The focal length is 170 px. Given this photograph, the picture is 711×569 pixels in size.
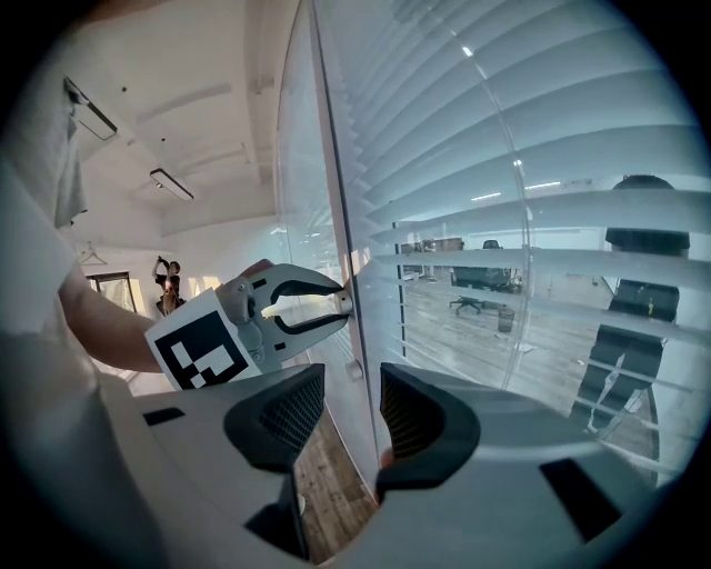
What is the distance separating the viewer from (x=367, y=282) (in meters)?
0.193

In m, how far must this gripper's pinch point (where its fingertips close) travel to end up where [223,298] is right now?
0.125

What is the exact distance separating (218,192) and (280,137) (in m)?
3.714

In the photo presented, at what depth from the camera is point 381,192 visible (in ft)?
0.494

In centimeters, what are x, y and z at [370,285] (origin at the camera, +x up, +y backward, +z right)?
(-0.3, -19.0, 2.1)

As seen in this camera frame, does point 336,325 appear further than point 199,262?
No

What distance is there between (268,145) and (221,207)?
2056mm

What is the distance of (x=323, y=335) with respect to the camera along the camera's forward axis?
0.684ft

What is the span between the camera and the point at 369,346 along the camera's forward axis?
208mm

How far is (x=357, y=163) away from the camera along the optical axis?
17.0 cm

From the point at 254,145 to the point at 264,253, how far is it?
244.0 centimetres

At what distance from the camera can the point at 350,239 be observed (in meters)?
0.195

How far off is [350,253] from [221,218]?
15.641 feet

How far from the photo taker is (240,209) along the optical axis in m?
3.538

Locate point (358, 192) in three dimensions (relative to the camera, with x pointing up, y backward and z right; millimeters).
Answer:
(101, -176, 7)

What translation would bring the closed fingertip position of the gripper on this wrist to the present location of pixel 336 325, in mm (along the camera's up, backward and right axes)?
(-5, -114, -14)

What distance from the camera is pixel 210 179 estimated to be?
2674 millimetres

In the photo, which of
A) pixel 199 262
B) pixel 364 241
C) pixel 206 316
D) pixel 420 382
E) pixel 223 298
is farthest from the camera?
pixel 199 262

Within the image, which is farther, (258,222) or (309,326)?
(258,222)

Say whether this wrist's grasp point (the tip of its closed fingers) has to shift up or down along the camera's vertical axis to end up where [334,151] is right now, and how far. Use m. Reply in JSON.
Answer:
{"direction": "up", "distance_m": 0.218}

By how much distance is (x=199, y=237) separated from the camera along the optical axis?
3230 mm

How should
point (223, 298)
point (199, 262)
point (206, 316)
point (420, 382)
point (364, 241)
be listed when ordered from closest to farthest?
point (420, 382) → point (206, 316) → point (223, 298) → point (364, 241) → point (199, 262)

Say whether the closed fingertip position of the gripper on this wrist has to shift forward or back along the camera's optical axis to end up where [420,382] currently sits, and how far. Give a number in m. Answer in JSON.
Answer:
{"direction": "back", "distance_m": 0.036}

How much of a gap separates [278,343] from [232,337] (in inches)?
2.41

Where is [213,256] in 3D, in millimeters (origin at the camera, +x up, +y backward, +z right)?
(639, -3428, -3381)

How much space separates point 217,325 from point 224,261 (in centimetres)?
459.8

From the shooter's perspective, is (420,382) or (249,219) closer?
(420,382)
